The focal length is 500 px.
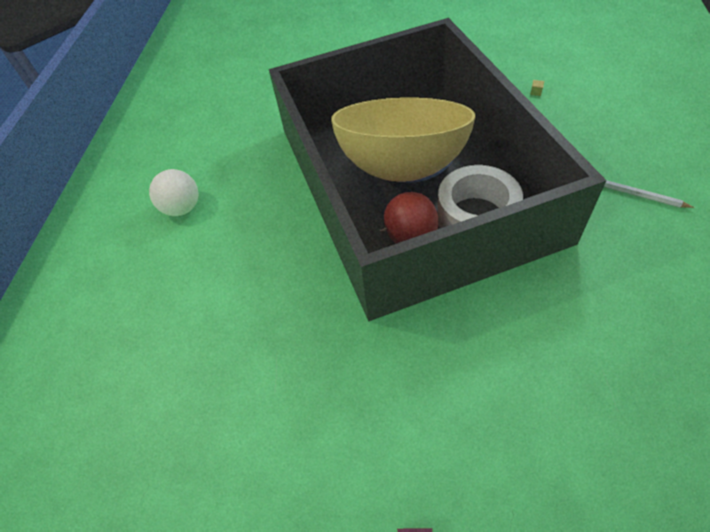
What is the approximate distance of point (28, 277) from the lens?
71.6 centimetres

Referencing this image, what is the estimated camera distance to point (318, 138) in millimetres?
832

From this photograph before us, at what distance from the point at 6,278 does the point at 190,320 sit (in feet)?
0.945

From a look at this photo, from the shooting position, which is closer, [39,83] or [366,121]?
[366,121]

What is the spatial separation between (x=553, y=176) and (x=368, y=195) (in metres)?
0.257

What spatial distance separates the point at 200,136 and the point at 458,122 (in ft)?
1.479

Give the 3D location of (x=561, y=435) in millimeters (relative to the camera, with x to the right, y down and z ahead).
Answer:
(218, 179, 528)

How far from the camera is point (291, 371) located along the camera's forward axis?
1.959 feet

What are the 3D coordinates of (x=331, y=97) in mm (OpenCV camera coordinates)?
(-39, -275, 820)

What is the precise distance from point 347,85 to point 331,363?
18.24 inches

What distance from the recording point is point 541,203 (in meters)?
0.559

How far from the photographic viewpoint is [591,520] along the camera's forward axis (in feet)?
1.579

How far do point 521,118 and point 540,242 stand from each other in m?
0.175

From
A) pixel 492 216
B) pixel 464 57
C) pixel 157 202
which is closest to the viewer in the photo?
pixel 492 216

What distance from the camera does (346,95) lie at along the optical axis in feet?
2.712

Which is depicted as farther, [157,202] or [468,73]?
[468,73]

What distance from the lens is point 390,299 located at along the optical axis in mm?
603

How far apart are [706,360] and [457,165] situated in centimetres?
40.8

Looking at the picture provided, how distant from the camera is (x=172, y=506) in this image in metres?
0.521

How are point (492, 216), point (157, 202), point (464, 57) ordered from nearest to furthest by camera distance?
1. point (492, 216)
2. point (157, 202)
3. point (464, 57)

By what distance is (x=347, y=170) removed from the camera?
0.783m

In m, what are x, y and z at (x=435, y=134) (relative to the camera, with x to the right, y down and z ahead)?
(0.092, -0.151, 0.572)
